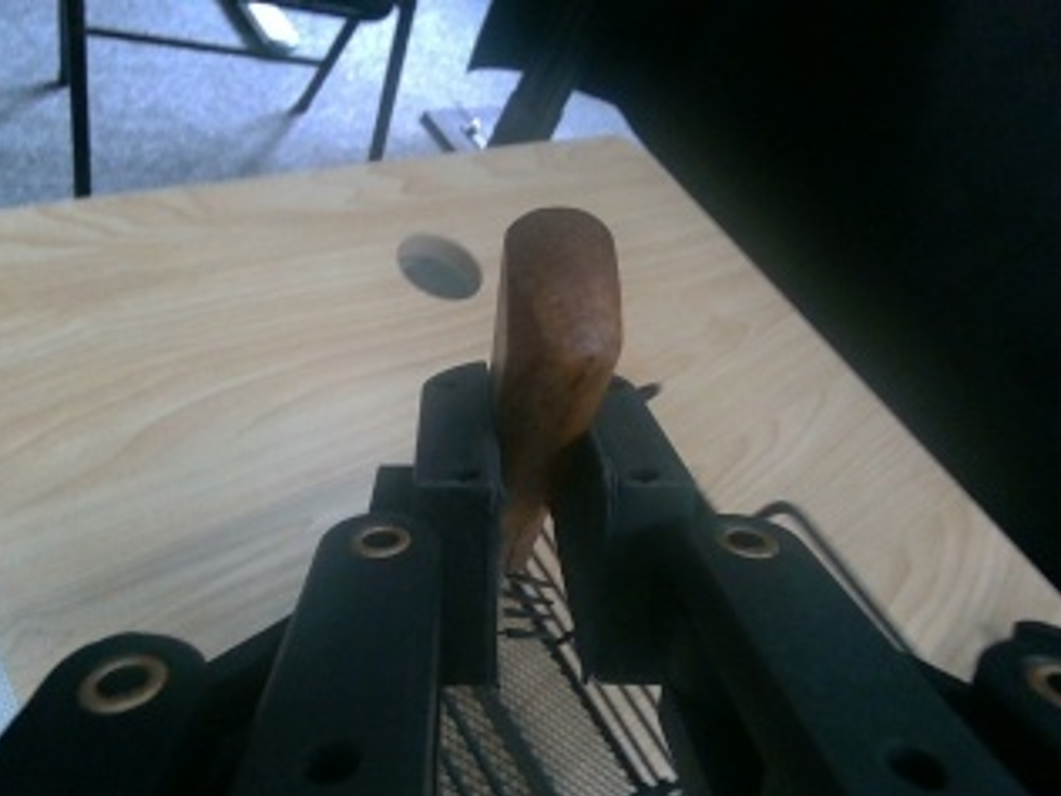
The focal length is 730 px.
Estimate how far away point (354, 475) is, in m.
0.310
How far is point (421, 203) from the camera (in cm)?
43.2
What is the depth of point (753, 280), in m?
0.514
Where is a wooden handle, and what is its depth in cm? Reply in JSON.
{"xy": [559, 293], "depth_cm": 7.8}
